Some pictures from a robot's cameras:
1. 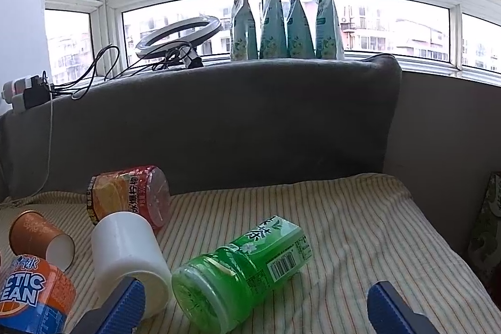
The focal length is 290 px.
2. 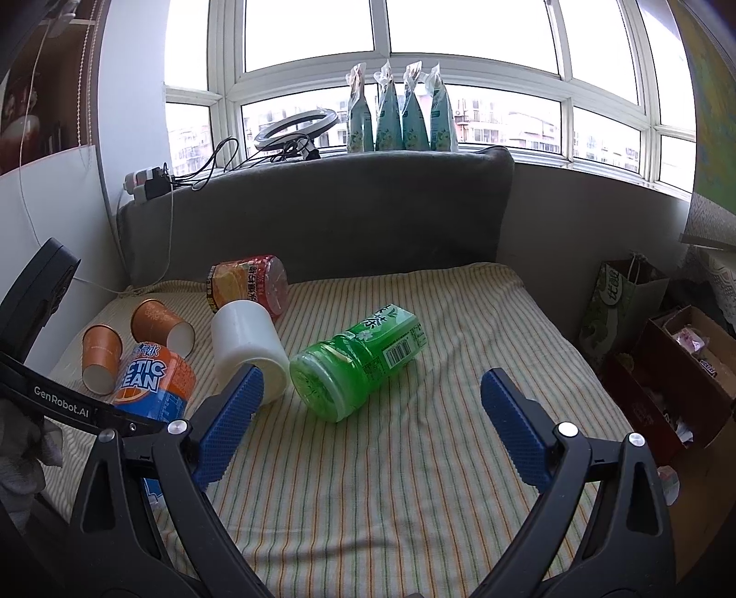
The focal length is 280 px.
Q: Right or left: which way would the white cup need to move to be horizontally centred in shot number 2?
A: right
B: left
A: A
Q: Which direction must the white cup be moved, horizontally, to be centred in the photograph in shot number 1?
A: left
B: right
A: B
